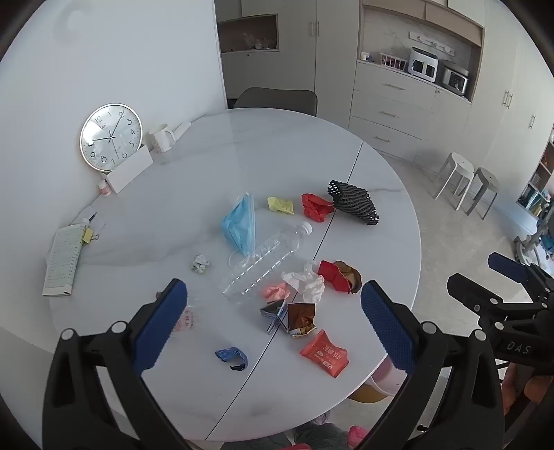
what is the distance from camera to the table at pixel (242,145) minus the distance to the surface at (337,271)
Measure in cm. Just the number.
=> 36.7
Give the depth of the surface at (288,260) relative to the camera. Measure in cm. Just the number.
=> 43.7
How much more remote from the camera is the surface at (248,80) than the surface at (431,136)? Measure in cm. Just the number.
=> 51.8
Along the viewing direction, how far away is the surface at (260,84)? Measure in cm. Just the number.
=> 205.8
what is distance of the surface at (301,128) to the camera
Measure in cm. Just the number.
=> 81.4
How far is it from the surface at (149,158) over to the table at pixel (242,145)? Measure in cm. Just the number.
=> 36.4
If I'm looking through this camera, how far away is the surface at (149,158)? Measure in cm. Just the number.
=> 68.3
